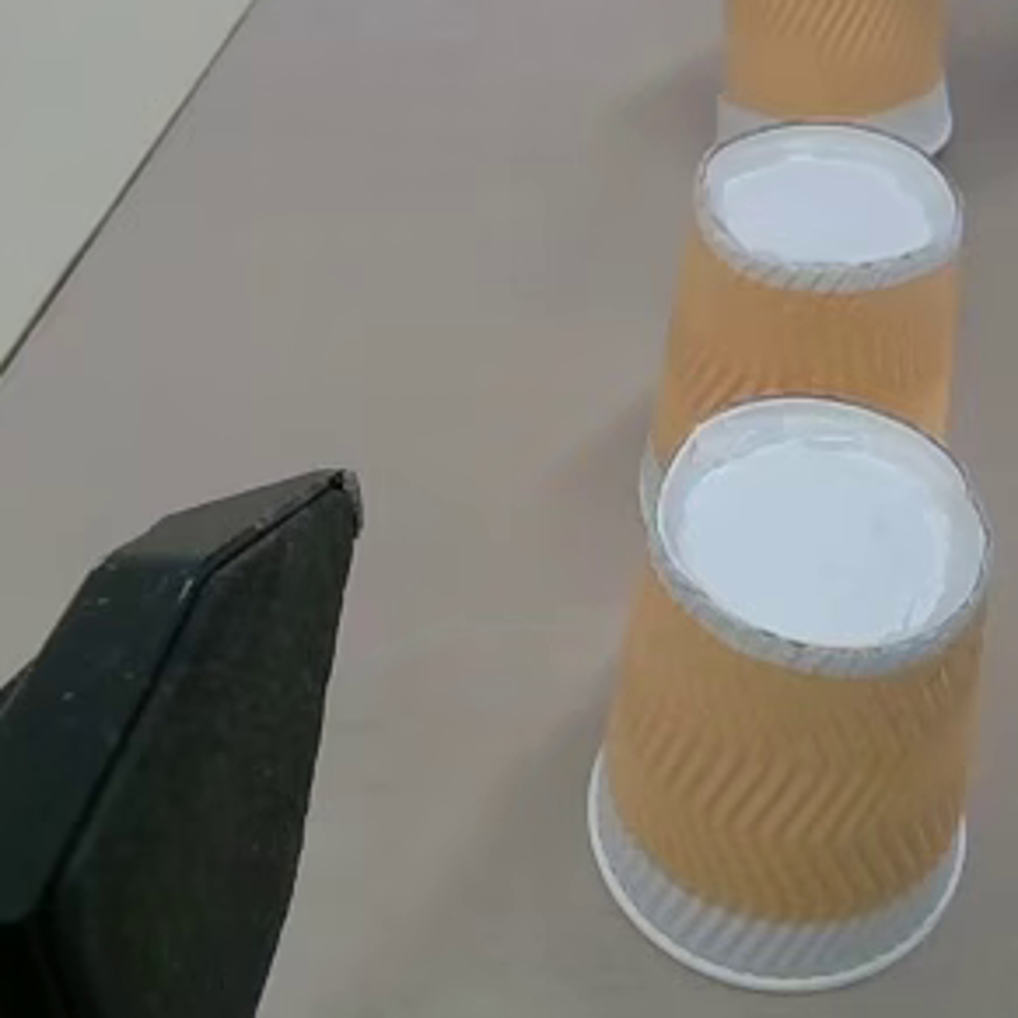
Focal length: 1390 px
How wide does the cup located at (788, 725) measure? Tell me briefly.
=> Best guess: 0.054 meters.
